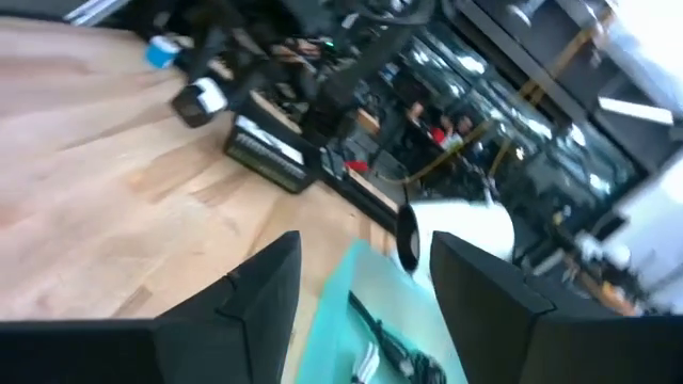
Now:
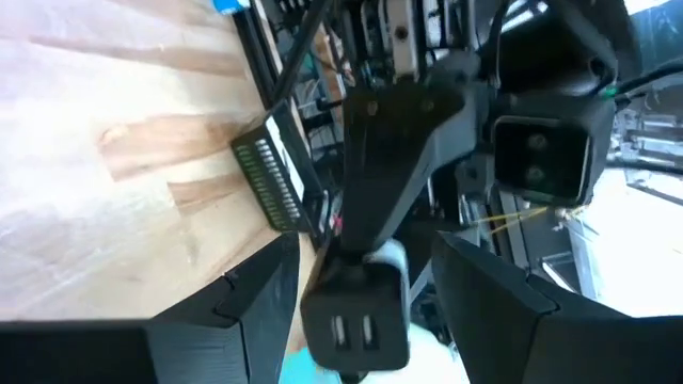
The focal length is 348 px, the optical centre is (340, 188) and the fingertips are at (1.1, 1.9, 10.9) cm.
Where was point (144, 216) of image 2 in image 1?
[185, 217]
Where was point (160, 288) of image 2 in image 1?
[217, 254]
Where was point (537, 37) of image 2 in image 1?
out of view
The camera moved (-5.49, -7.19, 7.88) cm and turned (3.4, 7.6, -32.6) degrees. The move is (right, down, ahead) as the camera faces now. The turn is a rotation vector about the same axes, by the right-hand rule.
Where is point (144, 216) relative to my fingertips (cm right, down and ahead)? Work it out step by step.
Same point in image 1: (185, 217)
Lens distortion: small
Corrected for the turn = (185, 217) rotated by (-3.4, -7.6, 32.6) degrees = (132, 132)
Shift in y = 132 - 216 = -84 px
Pixels from centre = 132 - 188 = -56 px
Depth = (focal length · move down - pixels from centre · move ahead) / shift = (348 · (-7.19) - (-56) · 7.88) / (-84) = (-2502.12 - (-441.28)) / (-84) = -2060.84 / (-84) = 24.5 cm
Right of the camera = (x - centre x) · depth / focal length = (144 - 340) · 24.5 / 348 = -13.8 cm
Down from the camera = (y - centre y) · depth / focal length = (216 - 188) · 24.5 / 348 = 2.0 cm
From the fingertips = (right, down, depth) - fingertips = (-13.8, 2.0, 24.5) - (1.1, 1.9, 10.9) = (-14.9, 0.1, 13.6) cm
Between the fingers? no
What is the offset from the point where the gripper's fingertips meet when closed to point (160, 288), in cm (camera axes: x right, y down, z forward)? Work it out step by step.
Same point in image 1: (217, 254)
Lens distortion: small
Corrected for the turn = (217, 254) rotated by (-3.4, -7.6, 32.6) degrees = (140, 183)
Shift in y = 183 - 288 = -105 px
Pixels from centre = 183 - 188 = -5 px
Depth = (focal length · move down - pixels from centre · move ahead) / shift = (348 · (-7.19) - (-5) · 7.88) / (-105) = (-2502.12 - (-39.4)) / (-105) = -2462.72 / (-105) = 23.5 cm
Right of the camera = (x - centre x) · depth / focal length = (160 - 340) · 23.5 / 348 = -12.2 cm
Down from the camera = (y - centre y) · depth / focal length = (288 - 188) · 23.5 / 348 = 6.8 cm
From the fingertips = (right, down, depth) - fingertips = (-12.2, 6.8, 23.5) - (1.1, 1.9, 10.9) = (-13.3, 4.9, 12.6) cm
Between the fingers? no
